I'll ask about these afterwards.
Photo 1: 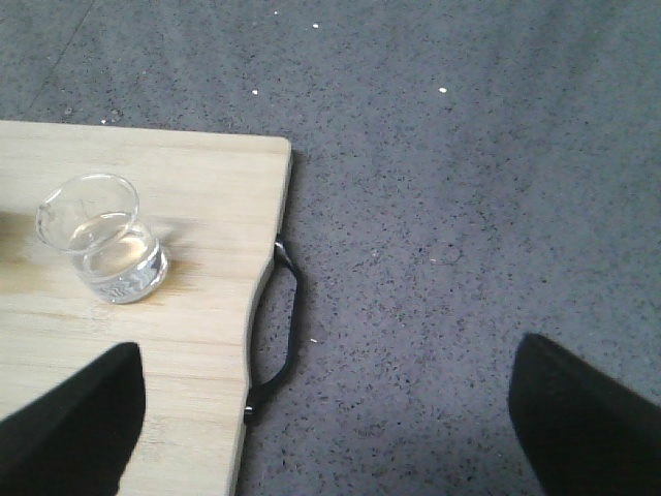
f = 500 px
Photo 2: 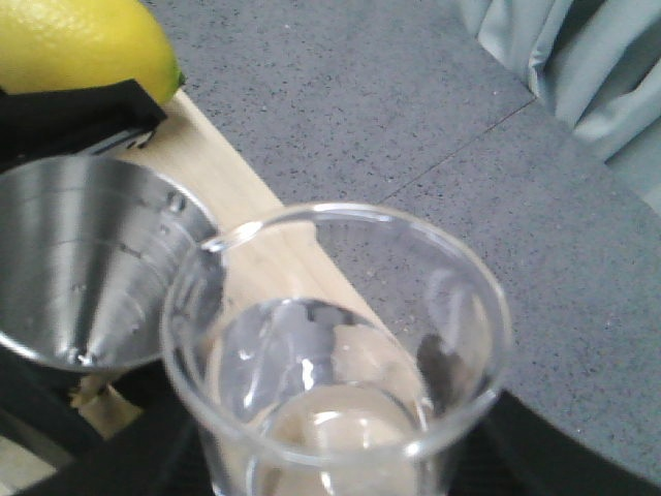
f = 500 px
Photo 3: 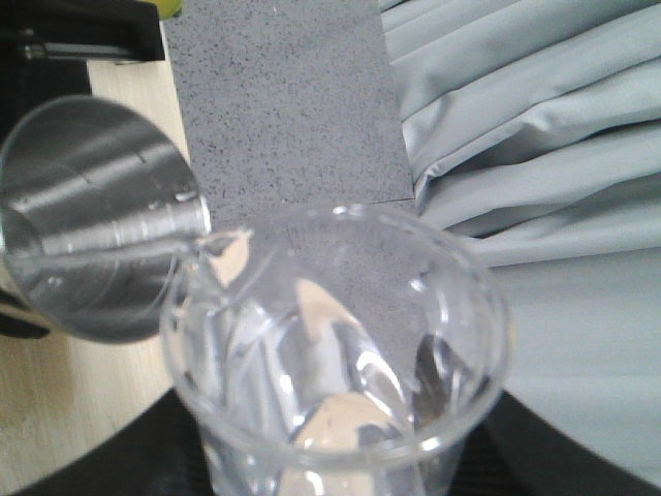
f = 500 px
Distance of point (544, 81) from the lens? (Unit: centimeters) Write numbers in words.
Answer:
Forty-five centimetres
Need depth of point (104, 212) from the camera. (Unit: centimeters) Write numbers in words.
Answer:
Eleven centimetres
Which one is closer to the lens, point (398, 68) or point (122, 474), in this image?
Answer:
Point (122, 474)
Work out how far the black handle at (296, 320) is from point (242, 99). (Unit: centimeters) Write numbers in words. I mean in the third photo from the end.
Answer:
Twenty centimetres
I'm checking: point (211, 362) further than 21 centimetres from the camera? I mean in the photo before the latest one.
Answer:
No
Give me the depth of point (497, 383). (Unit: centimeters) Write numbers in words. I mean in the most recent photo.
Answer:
Nine centimetres
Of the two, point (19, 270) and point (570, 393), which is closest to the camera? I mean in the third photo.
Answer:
Point (19, 270)
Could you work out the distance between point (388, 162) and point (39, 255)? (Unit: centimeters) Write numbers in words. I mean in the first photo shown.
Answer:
Twenty-four centimetres
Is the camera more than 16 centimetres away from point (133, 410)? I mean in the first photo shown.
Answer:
No
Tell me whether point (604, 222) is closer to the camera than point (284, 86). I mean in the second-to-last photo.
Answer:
No
